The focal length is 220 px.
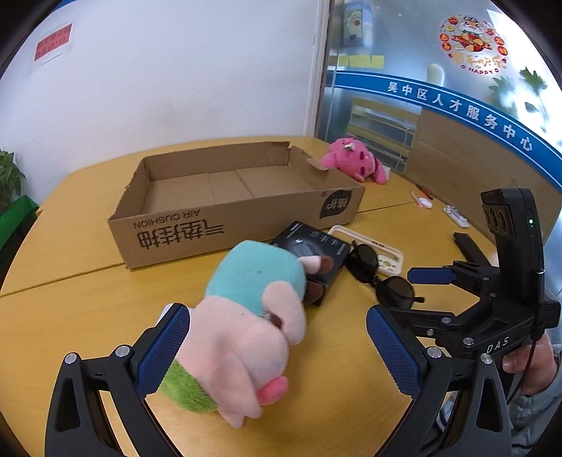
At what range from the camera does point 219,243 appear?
1.029ft

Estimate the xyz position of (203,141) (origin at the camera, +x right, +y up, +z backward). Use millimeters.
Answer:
(-365, 495, -931)

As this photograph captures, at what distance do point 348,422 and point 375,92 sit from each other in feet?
3.824

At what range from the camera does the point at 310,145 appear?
3.214ft

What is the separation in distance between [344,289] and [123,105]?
1094 mm

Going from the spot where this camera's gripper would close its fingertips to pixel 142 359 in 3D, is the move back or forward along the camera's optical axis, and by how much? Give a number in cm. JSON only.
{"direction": "back", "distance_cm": 7.1}

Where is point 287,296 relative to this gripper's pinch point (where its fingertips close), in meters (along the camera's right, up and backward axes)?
(0.009, -0.009, -0.040)

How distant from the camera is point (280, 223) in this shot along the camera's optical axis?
335 mm

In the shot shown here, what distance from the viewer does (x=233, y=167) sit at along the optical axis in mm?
589

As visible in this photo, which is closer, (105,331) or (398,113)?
(105,331)

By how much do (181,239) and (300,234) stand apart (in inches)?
6.78

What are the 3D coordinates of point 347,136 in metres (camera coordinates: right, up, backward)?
(0.388, 0.590, -1.058)

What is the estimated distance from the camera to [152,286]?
0.876 feet

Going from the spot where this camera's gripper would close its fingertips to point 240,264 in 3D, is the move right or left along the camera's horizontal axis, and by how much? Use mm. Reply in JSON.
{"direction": "left", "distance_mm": 33}

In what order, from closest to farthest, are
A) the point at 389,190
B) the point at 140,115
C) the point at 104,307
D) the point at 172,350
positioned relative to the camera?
the point at 172,350
the point at 104,307
the point at 389,190
the point at 140,115

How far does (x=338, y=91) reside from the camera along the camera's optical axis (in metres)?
0.976

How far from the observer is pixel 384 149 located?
34.34 inches

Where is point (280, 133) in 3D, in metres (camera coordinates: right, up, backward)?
(0.016, 0.613, -1.107)

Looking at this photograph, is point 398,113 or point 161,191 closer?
point 161,191

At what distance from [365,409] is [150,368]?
219 mm

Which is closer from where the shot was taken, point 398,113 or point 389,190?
point 389,190

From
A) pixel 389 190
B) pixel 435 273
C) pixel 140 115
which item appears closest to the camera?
pixel 435 273

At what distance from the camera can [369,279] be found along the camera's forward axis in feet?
0.975

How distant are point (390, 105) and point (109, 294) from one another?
1.149 meters

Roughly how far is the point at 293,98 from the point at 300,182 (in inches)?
30.31

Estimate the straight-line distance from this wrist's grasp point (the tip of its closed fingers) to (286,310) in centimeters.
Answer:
3.8

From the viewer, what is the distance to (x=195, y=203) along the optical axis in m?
0.429
